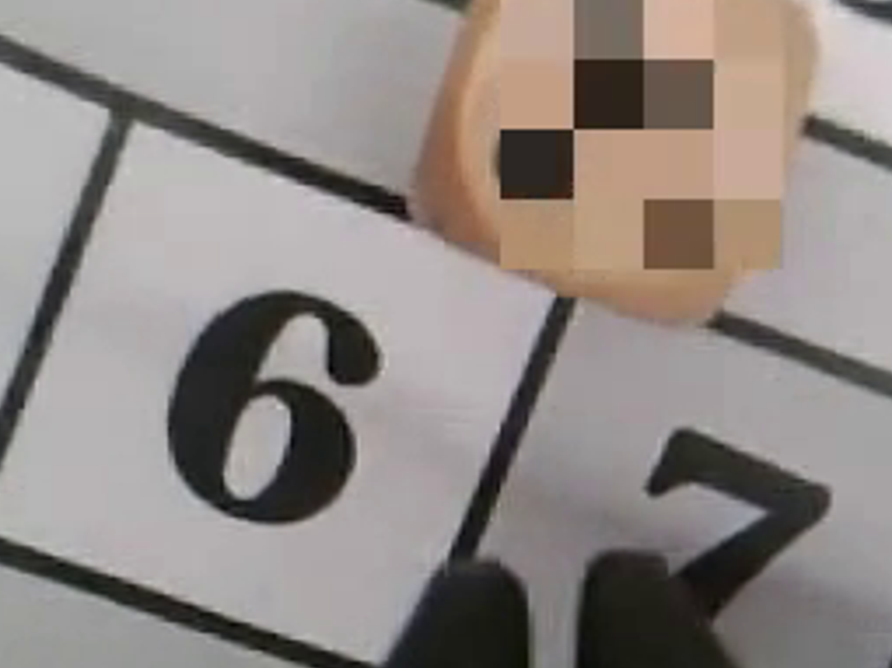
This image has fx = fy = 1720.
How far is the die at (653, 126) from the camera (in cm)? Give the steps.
True size ≈ 2.8 cm
Opposite edges: (453, 60), (785, 170)
Size in pixels = √((785 − 453)² + (170 − 60)²) = 350 px
Depth = focal length × true size ÷ size in pixels = 1720 × 2.8 ÷ 350 = 13.8 cm
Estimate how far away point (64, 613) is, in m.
0.174
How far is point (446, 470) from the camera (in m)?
0.172
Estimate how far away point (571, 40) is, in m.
0.139
